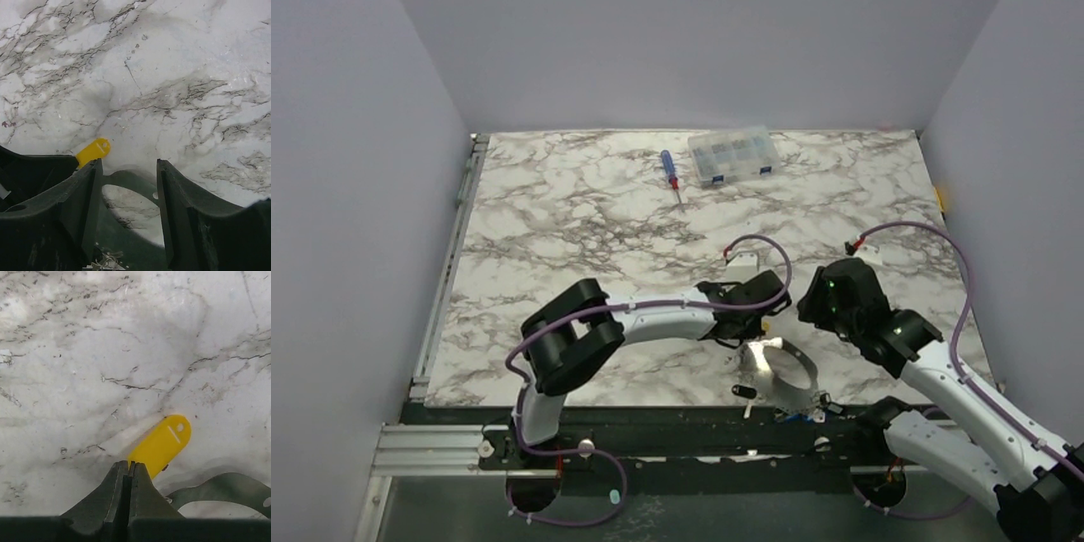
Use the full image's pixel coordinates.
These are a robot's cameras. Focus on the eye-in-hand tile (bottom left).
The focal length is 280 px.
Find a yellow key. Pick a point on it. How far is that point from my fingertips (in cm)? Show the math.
Where the fingertips would meet: pixel (130, 469), depth: about 14.9 cm
Yellow key: pixel (161, 445), depth: about 16.4 cm
Ahead = object depth - fingertip depth = 16.4 - 14.9 = 1.5 cm
Right of the fingertips: about 1.7 cm
Down from the fingertips: about -1.2 cm
Straight-line distance = sqrt(ahead^2 + right^2 + down^2) = sqrt(1.5^2 + 1.7^2 + (-1.2)^2) = 2.6 cm
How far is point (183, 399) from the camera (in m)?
0.165
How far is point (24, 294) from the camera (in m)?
0.128
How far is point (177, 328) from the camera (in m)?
0.152
